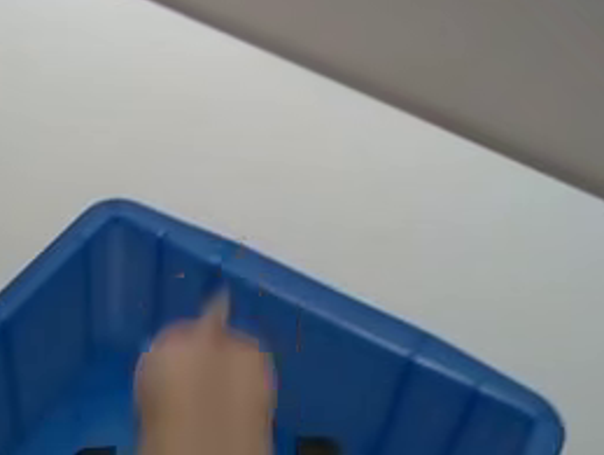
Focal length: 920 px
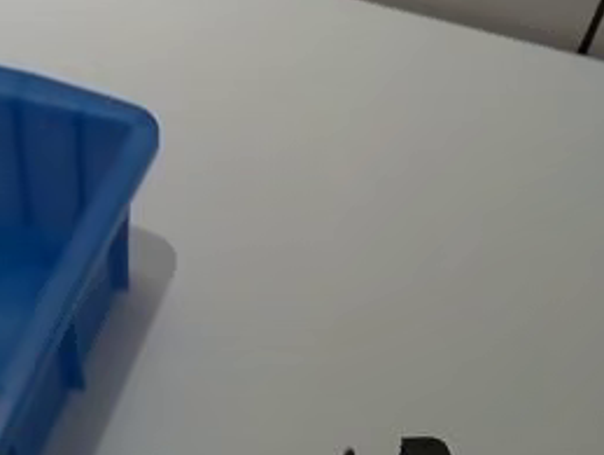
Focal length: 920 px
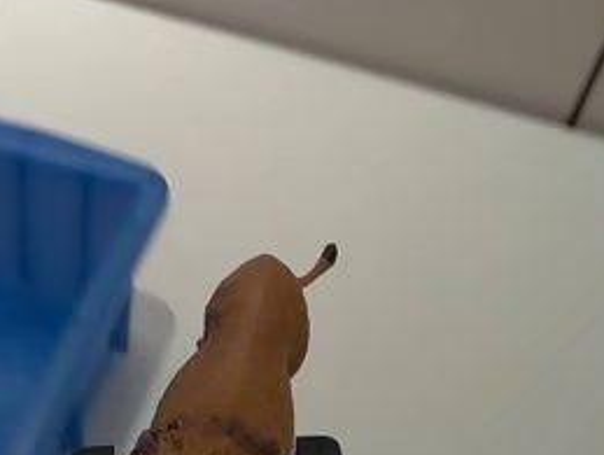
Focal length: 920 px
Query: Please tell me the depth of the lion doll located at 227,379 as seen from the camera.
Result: 6.8 inches
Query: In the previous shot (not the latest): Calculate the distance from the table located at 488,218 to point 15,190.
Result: 7.7 inches
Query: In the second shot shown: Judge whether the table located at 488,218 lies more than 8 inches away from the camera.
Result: yes
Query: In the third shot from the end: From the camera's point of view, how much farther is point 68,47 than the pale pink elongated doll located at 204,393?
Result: 13.8 inches
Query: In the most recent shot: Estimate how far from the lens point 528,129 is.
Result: 18.9 inches
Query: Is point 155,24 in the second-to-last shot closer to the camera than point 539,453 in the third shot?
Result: no
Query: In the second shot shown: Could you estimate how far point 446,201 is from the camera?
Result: 15.8 inches
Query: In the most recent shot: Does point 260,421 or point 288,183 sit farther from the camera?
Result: point 288,183
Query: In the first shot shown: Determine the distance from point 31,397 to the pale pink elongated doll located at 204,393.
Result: 6.9 inches
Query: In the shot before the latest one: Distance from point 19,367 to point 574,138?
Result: 11.5 inches
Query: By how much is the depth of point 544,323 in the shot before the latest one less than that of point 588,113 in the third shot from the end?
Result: 4.4 inches
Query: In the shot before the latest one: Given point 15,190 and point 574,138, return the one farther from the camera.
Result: point 574,138
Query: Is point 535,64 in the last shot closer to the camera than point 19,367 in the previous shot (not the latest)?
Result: no
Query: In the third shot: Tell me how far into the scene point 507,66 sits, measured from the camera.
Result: 19.1 inches
